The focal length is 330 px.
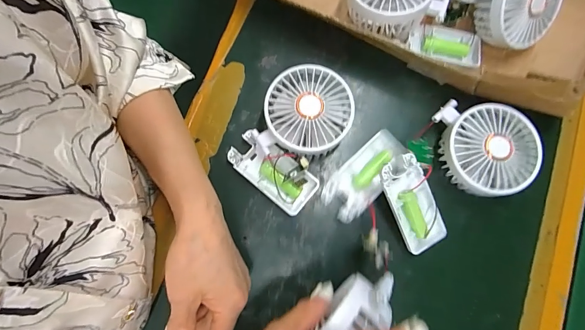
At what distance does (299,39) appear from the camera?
370 millimetres

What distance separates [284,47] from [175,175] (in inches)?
7.72

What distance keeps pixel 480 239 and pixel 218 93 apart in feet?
1.050

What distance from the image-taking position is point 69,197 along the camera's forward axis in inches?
7.35

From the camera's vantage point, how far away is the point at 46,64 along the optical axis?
0.160m

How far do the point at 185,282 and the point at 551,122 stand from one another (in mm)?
383

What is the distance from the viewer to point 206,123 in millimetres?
356

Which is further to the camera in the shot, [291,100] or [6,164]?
[291,100]

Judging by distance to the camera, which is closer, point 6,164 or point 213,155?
point 6,164

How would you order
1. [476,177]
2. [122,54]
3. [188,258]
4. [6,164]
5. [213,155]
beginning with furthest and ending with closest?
1. [213,155]
2. [476,177]
3. [122,54]
4. [188,258]
5. [6,164]

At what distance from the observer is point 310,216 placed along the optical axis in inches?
13.45

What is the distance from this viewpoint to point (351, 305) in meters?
0.233

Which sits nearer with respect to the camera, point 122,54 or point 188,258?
point 188,258

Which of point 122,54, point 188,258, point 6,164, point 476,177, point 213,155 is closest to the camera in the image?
point 6,164

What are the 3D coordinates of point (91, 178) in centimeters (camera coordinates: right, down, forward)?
(-11.8, 0.8, 19.2)

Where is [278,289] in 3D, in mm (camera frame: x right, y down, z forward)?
(-14, 123, 326)

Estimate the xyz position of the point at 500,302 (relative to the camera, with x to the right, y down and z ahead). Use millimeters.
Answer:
(210, 139, 331)

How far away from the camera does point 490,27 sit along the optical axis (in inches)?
13.18

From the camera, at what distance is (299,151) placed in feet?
1.027

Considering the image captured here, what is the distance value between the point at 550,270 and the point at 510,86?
0.629ft

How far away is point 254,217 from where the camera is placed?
33.8 cm

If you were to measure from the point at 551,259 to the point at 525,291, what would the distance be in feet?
0.138

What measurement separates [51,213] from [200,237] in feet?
0.307
